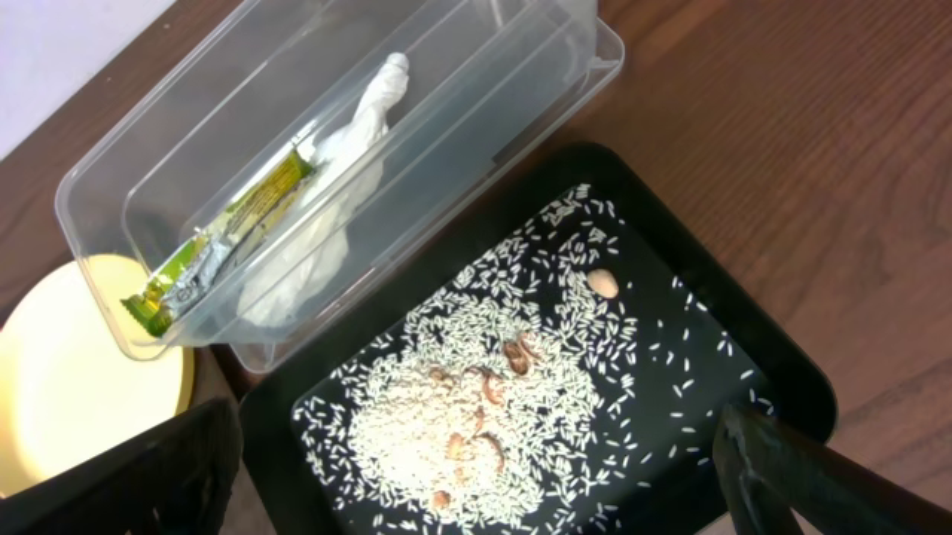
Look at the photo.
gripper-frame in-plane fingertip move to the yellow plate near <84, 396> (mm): left: 291 and down: 166
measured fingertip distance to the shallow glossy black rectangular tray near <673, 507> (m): 0.202
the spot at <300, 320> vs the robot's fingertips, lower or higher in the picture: higher
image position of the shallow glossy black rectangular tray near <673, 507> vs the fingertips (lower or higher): lower
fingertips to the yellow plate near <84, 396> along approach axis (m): 0.210
